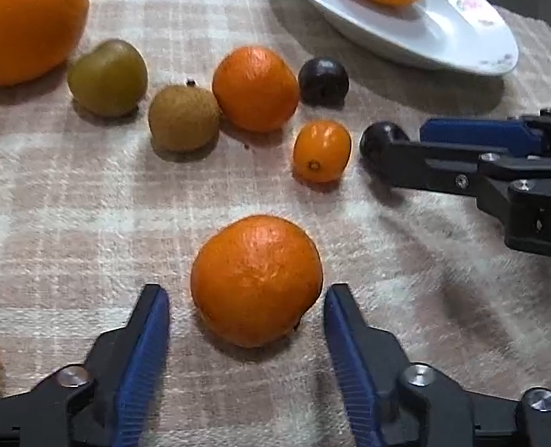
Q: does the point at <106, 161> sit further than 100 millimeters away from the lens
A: yes
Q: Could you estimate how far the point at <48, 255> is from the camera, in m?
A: roughly 0.128 meters
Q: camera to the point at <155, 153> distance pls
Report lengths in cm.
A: roughly 16.3 centimeters
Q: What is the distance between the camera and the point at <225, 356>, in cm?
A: roughly 12.7 centimeters
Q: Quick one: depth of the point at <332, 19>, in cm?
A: roughly 21.2 centimeters
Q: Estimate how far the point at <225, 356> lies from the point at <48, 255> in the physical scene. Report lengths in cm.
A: roughly 6.7 centimeters
